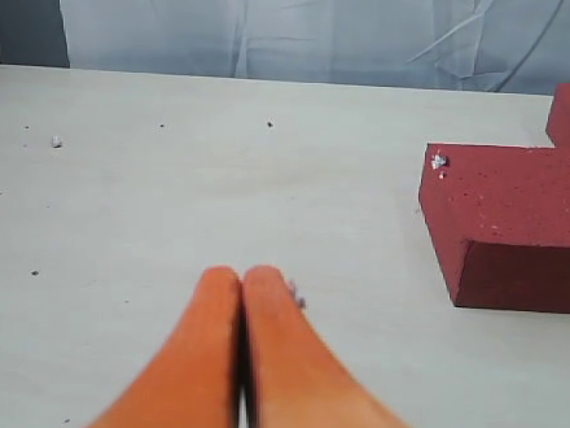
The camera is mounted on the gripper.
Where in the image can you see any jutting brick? [547, 223]
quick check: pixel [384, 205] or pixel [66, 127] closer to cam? pixel [384, 205]
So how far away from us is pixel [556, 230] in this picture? 39.7 cm
